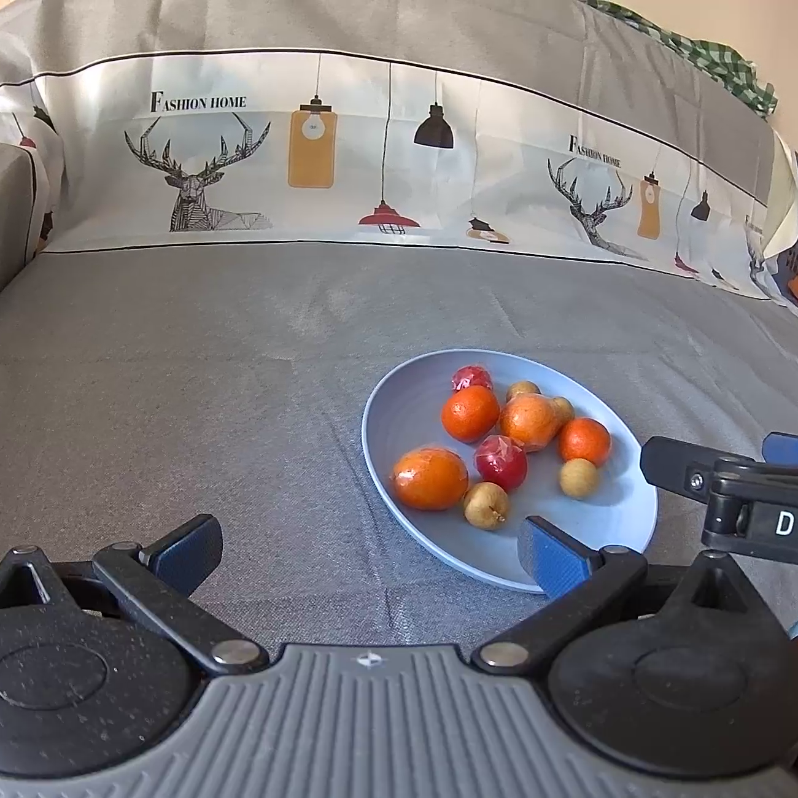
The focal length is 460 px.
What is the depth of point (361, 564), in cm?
22.7
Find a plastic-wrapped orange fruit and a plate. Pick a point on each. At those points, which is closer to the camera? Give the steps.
Plastic-wrapped orange fruit: pixel (431, 475), depth ~ 23.8 cm
Plate: pixel (401, 419), depth ~ 29.4 cm
Depths: 23.8 < 29.4
Closer: plastic-wrapped orange fruit
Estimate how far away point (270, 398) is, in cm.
30.7
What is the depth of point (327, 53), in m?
0.46
